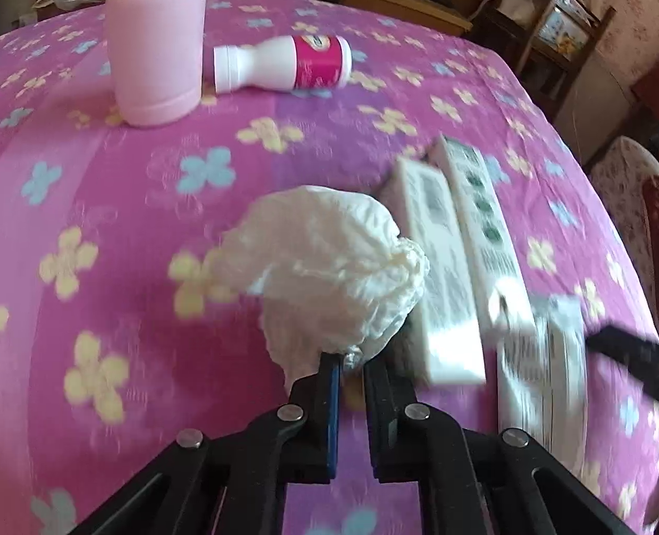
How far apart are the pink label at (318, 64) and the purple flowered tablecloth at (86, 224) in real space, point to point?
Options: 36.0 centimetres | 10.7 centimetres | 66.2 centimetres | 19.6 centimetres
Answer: 19.6 centimetres
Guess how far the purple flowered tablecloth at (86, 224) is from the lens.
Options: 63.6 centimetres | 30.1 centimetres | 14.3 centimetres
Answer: 14.3 centimetres
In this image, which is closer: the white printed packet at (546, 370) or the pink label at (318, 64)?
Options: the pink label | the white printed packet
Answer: the white printed packet
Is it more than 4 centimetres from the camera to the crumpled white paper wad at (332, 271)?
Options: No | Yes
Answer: Yes
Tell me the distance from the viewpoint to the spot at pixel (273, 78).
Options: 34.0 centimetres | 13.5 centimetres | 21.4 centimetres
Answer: 21.4 centimetres
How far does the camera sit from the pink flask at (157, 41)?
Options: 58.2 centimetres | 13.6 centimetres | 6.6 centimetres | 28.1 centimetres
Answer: 13.6 centimetres
